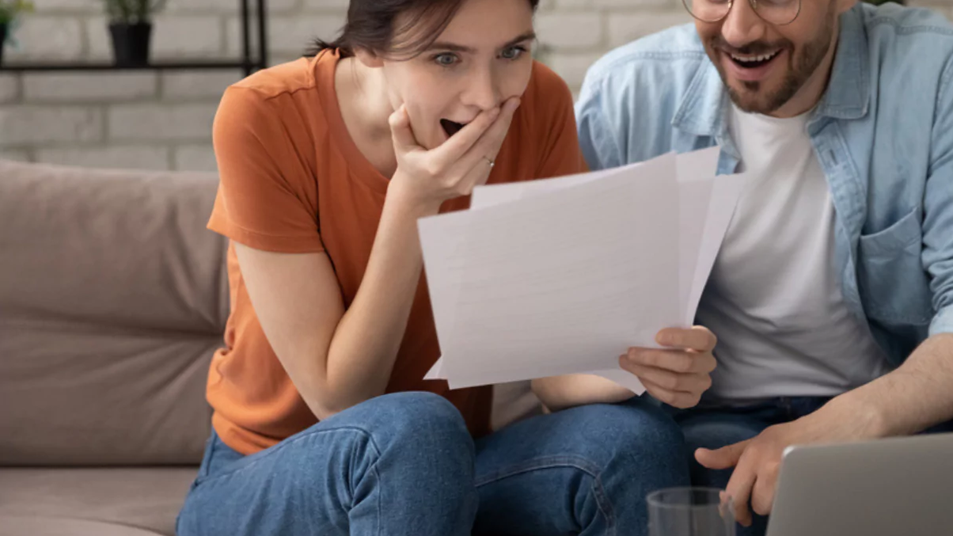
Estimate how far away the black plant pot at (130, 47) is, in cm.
261.5
